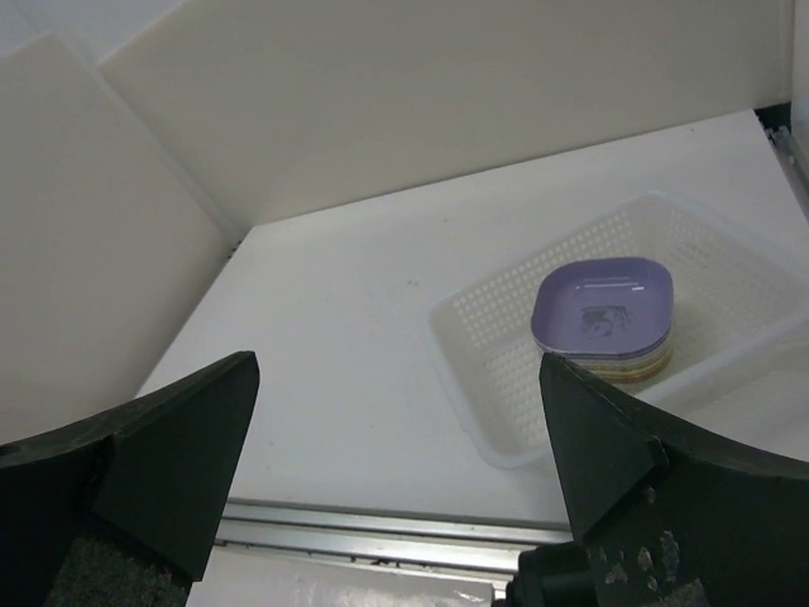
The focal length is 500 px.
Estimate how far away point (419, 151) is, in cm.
101.4
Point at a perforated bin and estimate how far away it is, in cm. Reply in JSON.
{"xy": [740, 290], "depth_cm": 52.5}
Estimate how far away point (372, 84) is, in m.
0.930
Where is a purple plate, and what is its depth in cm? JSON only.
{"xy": [599, 306], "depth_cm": 57.9}
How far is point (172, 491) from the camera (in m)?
0.099
